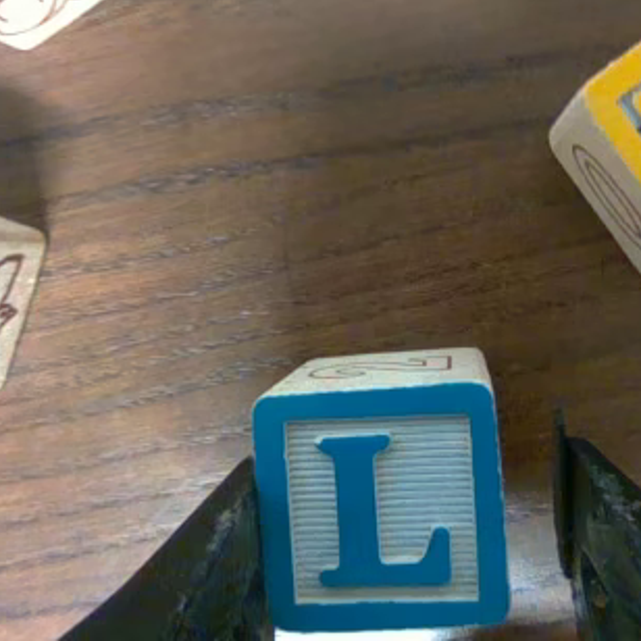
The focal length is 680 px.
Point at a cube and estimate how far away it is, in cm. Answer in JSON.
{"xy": [375, 425], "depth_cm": 8.1}
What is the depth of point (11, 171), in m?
0.117
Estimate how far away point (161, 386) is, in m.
0.115
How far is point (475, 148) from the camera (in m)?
0.111
